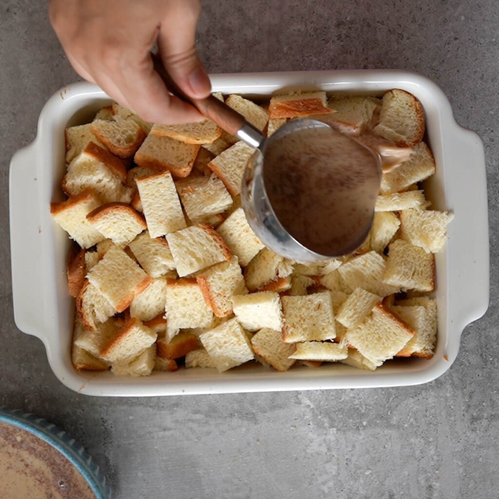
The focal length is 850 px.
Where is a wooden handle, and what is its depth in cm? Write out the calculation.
Pixel: (205, 104)
Opposite edges: (151, 55), (240, 128)
Apparent size = √((240 − 151)² + (128 − 55)²) = 115 px
Physical size ≈ 7.8 cm
Depth = focal length × physical size / apparent size = 850 × 7.8 / 115 = 57.7 cm
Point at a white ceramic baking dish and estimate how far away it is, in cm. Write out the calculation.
Pixel: (51, 241)
Opposite edges: (13, 255), (484, 227)
Apparent size = √((484 − 13)² + (255 − 227)²) = 472 px
Physical size ≈ 37.5 cm
Depth = focal length × physical size / apparent size = 850 × 37.5 / 472 = 67.5 cm
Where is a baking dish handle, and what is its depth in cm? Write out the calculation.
Pixel: (469, 230)
Opposite edges: (468, 129), (469, 323)
Apparent size = √((469 − 468)² + (323 − 129)²) = 194 px
Physical size ≈ 15.3 cm
Depth = focal length × physical size / apparent size = 850 × 15.3 / 194 = 67.0 cm
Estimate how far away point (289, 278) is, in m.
0.70
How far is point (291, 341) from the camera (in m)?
0.69
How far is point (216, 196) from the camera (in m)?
0.68
